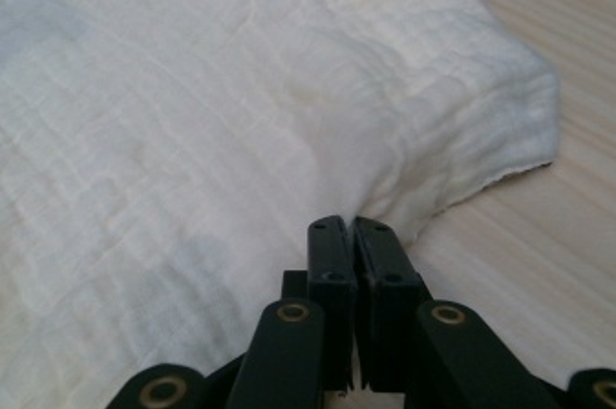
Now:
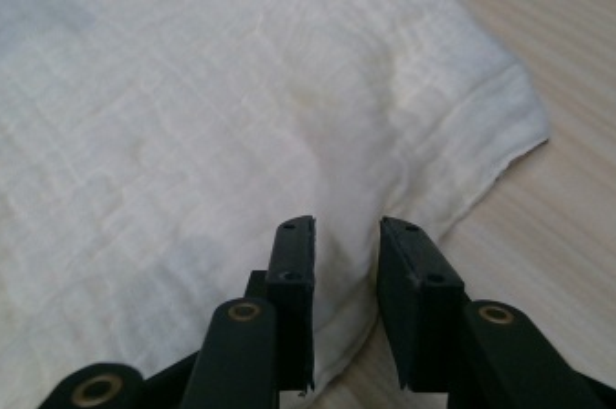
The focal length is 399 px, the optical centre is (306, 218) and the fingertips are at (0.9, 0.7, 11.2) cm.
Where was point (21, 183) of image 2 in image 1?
[28, 190]
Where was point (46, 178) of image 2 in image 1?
[53, 184]
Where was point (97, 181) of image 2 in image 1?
[102, 184]
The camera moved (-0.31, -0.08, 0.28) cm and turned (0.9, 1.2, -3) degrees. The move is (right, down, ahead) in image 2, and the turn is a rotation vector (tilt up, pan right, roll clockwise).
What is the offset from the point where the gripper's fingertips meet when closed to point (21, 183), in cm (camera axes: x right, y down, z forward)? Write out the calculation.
Match in image 1: (28, 190)
Lens distortion: small
Corrected for the turn = (28, 190) rotated by (-0.9, -1.2, 3) degrees = (17, 181)
Shift in x = 17 - 21 = -4 px, too small to triangulate
Depth by eye ~ 12.8 cm
Right of the camera ~ -9.3 cm
Down from the camera ~ -1.1 cm
From the fingertips = (right, down, depth) - fingertips = (-9.3, -1.1, 12.8) - (0.9, 0.7, 11.2) = (-10.2, -1.8, 1.6) cm
Between the fingers? no
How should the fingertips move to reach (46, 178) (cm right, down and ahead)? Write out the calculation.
Match in image 1: (53, 184)
Lens distortion: small
Corrected for the turn = (53, 184) rotated by (-0.9, -1.2, 3) degrees = (44, 176)
Shift in x = 44 - 46 = -2 px, too small to triangulate
Depth by eye ~ 12.9 cm
Right of the camera = (x - centre x) * depth / focal length = (46 - 306) * 12.9 / 399 = -8.4 cm
Down from the camera = (y - centre y) * depth / focal length = (178 - 218) * 12.9 / 399 = -1.3 cm
From the fingertips = (right, down, depth) - fingertips = (-8.4, -1.3, 12.9) - (0.9, 0.7, 11.2) = (-9.3, -2.0, 1.7) cm
Between the fingers? no
